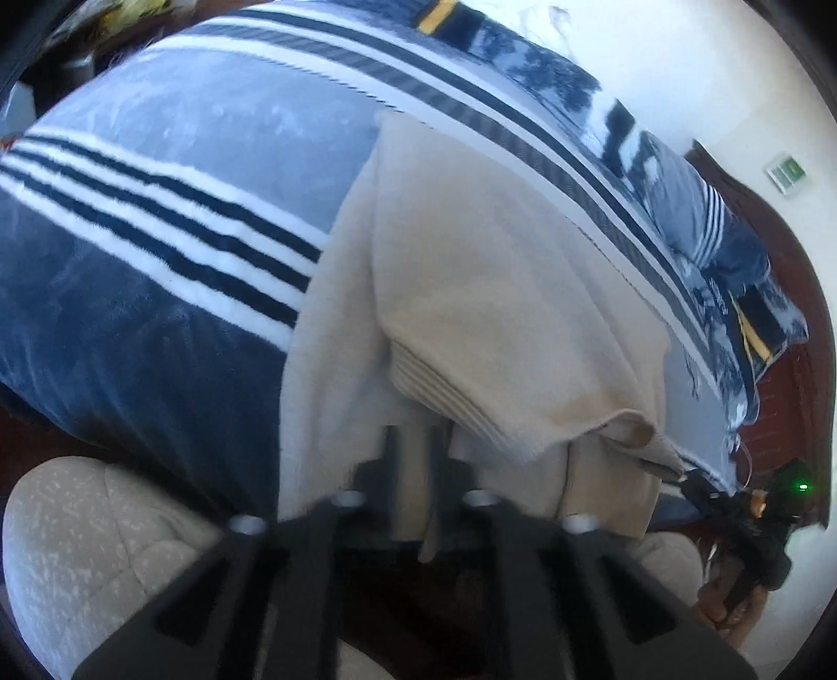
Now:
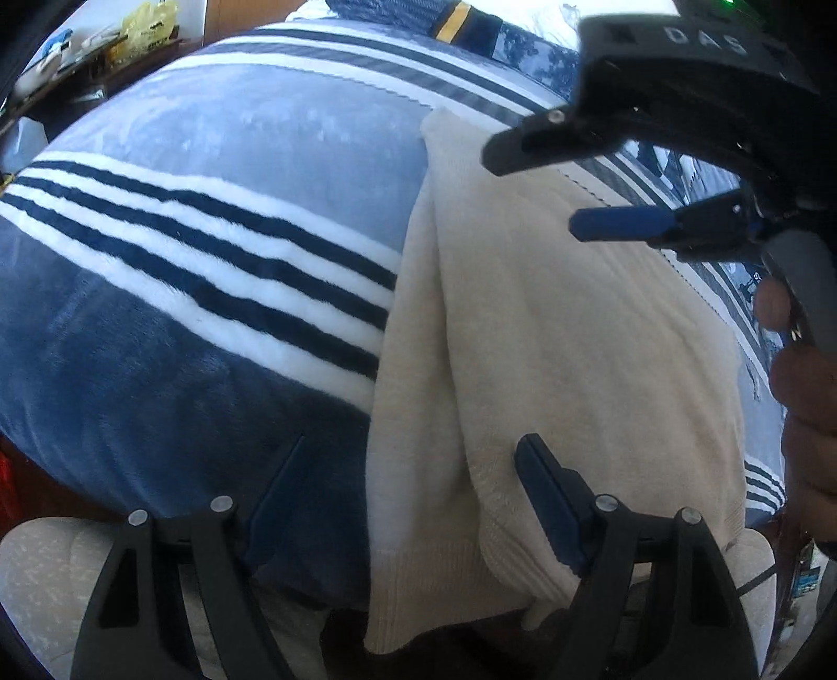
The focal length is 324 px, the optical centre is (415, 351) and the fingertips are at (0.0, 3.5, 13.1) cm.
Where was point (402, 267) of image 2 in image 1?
[326, 244]
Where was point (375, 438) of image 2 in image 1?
[290, 372]
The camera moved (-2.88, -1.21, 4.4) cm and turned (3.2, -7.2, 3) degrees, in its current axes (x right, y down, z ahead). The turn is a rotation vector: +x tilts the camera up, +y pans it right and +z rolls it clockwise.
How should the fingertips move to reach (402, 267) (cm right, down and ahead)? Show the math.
Match in image 1: (326, 244)
Lens distortion: too large to triangulate
Estimated depth: about 15.3 cm
Right of the camera = (x - centre x) * depth / focal length = (402 - 415) * 15.3 / 324 = -0.6 cm
Down from the camera = (y - centre y) * depth / focal length = (267 - 351) * 15.3 / 324 = -4.0 cm
From the fingertips = (right, down, depth) - fingertips = (-0.6, -4.0, 15.3) - (0.0, 3.5, 13.1) = (-0.6, -7.5, 2.2) cm
Between the fingers? no
